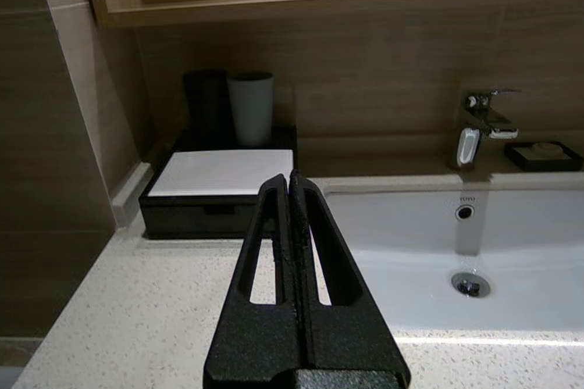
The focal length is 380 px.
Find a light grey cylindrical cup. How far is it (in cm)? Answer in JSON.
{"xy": [249, 84], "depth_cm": 57.3}
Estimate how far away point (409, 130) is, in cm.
69.2
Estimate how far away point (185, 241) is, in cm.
52.8
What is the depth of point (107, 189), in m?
0.535
